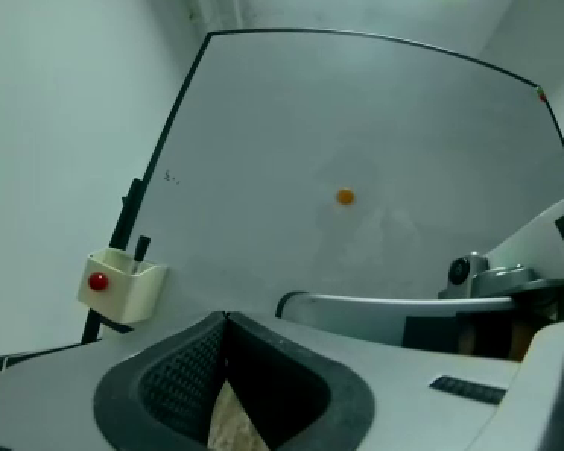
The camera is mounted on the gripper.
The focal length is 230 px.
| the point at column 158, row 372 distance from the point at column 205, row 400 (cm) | 4.1 |
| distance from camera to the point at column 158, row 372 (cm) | 6.1 |
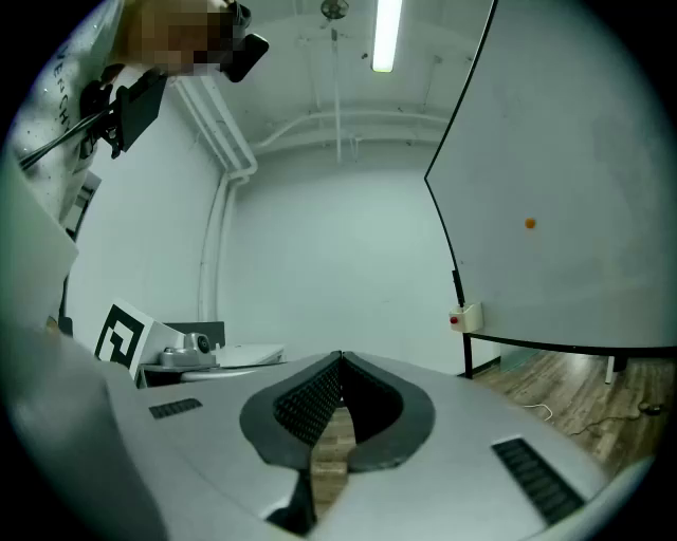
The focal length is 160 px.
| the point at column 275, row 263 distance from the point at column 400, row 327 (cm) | 158.0 |
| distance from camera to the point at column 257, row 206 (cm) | 192.7 |
